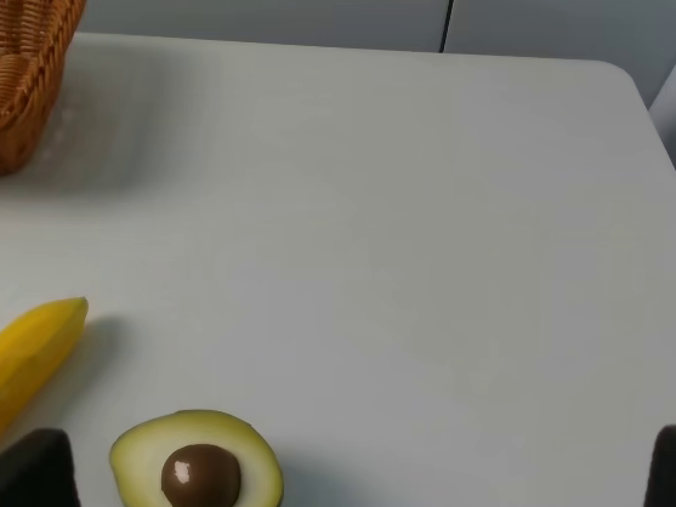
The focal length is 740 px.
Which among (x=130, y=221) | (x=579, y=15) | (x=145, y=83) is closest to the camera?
(x=130, y=221)

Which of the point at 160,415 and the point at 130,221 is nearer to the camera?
the point at 160,415

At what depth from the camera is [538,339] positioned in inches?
18.32

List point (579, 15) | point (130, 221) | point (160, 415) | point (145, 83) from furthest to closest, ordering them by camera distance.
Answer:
1. point (579, 15)
2. point (145, 83)
3. point (130, 221)
4. point (160, 415)

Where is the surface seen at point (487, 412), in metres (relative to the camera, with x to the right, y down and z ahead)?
(0.086, 0.092, 0.427)

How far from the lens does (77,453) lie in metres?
0.390

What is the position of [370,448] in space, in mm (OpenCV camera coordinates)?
(18, 107, 406)

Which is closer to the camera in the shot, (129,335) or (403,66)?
(129,335)

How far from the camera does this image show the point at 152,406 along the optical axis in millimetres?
412

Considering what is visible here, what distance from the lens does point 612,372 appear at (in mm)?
453

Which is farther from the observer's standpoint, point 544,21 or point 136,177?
point 544,21

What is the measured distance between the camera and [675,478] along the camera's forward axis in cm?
11.6

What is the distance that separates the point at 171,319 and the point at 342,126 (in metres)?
0.223

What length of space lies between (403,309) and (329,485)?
128 millimetres

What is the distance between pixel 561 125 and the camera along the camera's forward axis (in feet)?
2.006

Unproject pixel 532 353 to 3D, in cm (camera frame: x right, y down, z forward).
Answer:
(12.0, 6.2, 45.8)

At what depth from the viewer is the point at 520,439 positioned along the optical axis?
0.418m

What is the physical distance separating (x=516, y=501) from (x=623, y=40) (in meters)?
0.501

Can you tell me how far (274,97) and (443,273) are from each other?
21.7 cm

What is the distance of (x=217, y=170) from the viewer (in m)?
0.543

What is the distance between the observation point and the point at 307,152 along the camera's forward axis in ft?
1.854

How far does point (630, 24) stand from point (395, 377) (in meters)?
0.463

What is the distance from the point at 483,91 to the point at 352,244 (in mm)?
217
